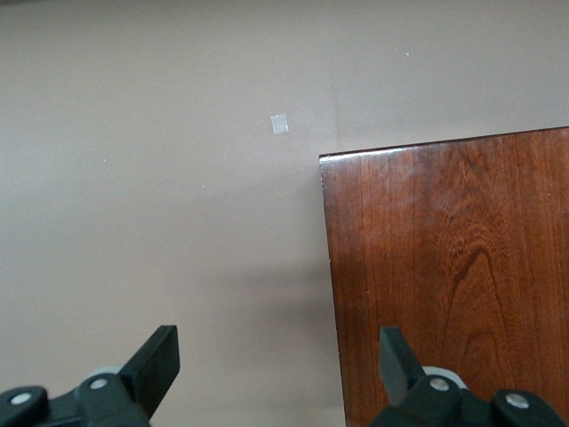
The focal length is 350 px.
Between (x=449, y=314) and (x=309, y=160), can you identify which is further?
(x=309, y=160)

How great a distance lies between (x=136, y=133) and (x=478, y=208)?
1.731 feet

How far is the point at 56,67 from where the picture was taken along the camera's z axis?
587 millimetres

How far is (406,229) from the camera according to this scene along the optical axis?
0.357 m

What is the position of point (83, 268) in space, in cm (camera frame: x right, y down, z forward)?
(-36.8, 9.2, 61.7)

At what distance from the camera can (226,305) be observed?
599mm

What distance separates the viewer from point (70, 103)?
0.590 metres

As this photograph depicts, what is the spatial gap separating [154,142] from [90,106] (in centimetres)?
13.0

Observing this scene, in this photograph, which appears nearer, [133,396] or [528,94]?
[133,396]

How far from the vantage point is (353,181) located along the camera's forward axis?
35.6cm

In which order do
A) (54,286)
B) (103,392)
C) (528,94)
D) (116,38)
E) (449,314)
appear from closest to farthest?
(103,392)
(449,314)
(528,94)
(116,38)
(54,286)

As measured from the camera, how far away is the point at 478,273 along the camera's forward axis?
35.5 cm

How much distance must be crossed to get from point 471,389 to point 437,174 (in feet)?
0.767

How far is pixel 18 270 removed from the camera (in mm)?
629

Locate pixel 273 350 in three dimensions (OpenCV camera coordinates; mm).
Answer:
(-24, 232, 599)

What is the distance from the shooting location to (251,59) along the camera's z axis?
557mm

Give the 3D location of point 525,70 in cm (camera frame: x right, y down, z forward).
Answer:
(36.4, -22.4, 52.2)

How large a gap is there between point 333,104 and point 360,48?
0.095 meters

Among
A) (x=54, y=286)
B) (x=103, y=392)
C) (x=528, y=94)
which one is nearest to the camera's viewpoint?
(x=103, y=392)

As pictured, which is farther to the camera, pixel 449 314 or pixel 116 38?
pixel 116 38

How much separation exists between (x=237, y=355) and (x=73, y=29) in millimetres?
624

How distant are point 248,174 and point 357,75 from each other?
0.777 feet

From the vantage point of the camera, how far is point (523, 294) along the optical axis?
1.162ft
